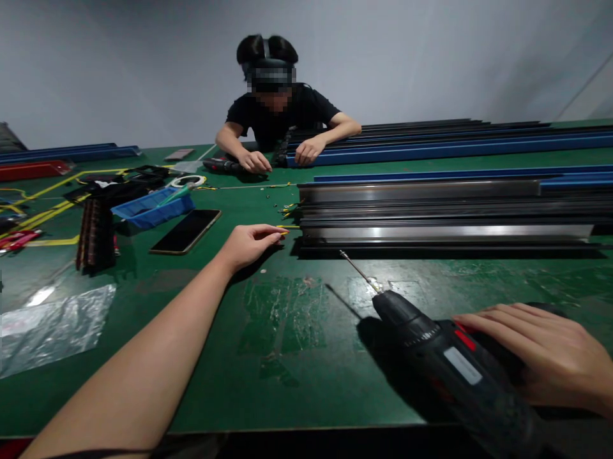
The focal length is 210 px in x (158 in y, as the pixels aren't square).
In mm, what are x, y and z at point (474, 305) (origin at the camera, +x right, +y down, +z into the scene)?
(228, 137, 276)

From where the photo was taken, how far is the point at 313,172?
2.190 ft

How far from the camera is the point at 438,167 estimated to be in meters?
0.646

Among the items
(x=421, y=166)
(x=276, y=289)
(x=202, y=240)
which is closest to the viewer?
(x=276, y=289)

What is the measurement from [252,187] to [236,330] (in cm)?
48.7

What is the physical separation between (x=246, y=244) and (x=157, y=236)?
0.271m

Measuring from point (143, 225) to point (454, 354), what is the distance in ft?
1.942

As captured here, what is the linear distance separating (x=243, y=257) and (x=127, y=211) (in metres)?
0.381

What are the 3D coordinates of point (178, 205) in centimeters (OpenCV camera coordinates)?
(-30.3, -7.7, 49.0)

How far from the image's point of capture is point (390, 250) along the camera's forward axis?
1.249ft

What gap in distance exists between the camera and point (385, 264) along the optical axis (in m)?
0.346

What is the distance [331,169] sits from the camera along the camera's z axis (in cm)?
67.6

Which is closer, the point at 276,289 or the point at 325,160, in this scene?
the point at 276,289

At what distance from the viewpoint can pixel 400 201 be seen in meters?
0.441

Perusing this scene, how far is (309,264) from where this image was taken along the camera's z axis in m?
0.357

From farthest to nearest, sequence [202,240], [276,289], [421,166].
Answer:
[421,166], [202,240], [276,289]

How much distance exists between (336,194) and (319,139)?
37.0cm

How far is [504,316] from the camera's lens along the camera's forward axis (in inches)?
8.21

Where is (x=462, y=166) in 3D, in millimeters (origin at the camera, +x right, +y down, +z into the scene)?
(498, -266, 637)

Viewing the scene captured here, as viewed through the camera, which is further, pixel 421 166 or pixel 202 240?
pixel 421 166

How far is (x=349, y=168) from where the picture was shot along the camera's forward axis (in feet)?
2.194

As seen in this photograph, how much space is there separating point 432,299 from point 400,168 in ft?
1.814
